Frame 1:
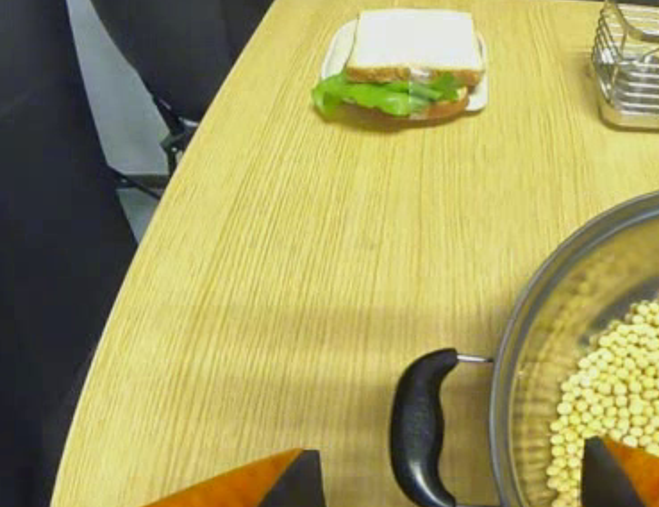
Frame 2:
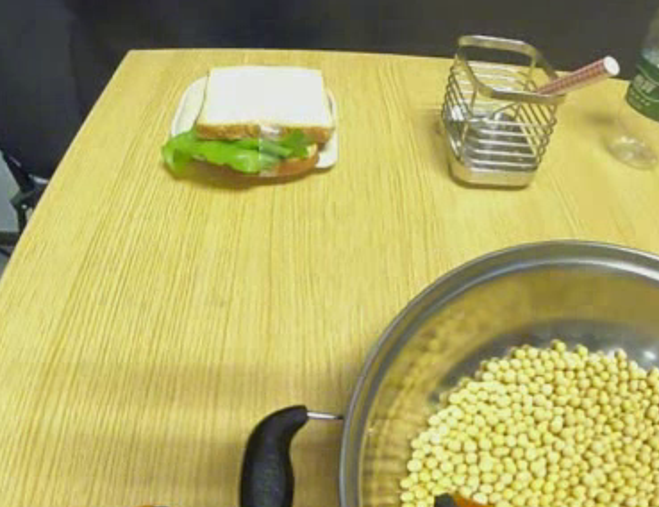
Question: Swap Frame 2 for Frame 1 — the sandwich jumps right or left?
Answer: Right.

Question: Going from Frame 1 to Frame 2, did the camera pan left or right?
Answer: Right.

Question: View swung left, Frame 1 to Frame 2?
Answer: No.

